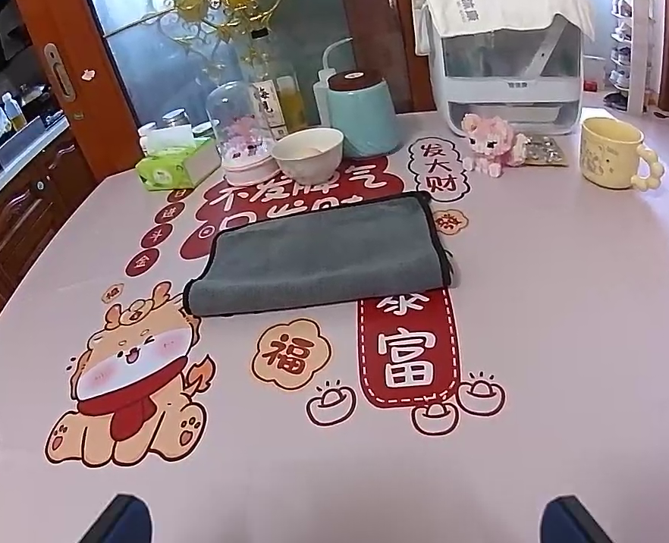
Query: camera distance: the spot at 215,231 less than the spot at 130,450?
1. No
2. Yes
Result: 1
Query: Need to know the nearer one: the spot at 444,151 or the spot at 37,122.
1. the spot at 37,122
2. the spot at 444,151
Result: 2
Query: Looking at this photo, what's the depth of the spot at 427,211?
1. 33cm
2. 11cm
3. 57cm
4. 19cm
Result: 3
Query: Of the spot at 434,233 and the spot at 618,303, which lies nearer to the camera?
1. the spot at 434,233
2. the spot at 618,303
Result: 2
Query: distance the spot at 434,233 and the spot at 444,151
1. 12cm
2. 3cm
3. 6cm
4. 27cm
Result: 4
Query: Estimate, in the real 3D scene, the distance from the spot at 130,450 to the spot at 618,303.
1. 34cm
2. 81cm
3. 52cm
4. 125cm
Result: 3
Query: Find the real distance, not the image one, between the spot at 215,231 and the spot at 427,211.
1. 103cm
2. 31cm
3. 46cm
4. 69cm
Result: 2
